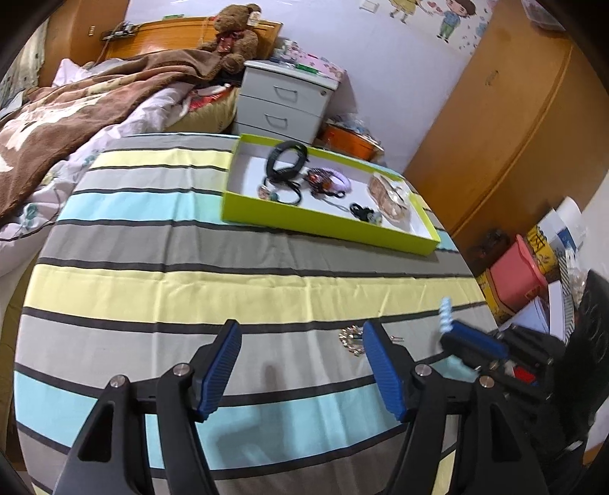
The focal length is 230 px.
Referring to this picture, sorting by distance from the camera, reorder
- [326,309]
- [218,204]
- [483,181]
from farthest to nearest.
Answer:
[483,181]
[218,204]
[326,309]

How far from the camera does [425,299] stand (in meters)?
0.246

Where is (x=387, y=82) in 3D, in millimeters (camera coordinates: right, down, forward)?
(503, -1042, 991)

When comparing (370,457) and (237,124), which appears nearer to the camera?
(370,457)

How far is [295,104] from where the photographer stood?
0.823m

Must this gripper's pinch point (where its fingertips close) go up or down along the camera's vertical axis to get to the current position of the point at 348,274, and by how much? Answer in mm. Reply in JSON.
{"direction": "up", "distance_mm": 22}

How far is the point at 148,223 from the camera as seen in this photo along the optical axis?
0.611 ft

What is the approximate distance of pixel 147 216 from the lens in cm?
19.0

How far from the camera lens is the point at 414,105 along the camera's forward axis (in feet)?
3.448

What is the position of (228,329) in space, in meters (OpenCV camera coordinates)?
(-0.035, 0.032, 0.105)

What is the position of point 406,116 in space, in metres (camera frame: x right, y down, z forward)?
(0.644, -0.886, 1.118)

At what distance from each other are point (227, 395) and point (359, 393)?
9.8 centimetres

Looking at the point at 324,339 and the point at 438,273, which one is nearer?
the point at 324,339

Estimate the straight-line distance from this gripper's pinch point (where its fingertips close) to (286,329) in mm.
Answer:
47

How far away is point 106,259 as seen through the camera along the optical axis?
0.149 metres

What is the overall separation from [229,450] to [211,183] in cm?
25.7

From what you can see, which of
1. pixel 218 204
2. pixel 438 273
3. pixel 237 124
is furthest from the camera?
pixel 237 124

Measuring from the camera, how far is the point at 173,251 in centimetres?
17.9

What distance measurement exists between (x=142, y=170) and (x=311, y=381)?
29.6cm

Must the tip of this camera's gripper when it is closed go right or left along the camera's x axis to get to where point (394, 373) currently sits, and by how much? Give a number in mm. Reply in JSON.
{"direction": "right", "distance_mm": 35}

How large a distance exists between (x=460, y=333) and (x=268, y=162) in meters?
0.256

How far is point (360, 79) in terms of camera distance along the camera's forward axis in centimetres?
101.2

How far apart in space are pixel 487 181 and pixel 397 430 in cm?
81.6

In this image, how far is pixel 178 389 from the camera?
63mm

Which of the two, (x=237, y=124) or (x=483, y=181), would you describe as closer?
(x=483, y=181)

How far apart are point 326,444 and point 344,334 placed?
92mm

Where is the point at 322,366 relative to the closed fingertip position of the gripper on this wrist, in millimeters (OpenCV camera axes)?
(17, 44, 33)
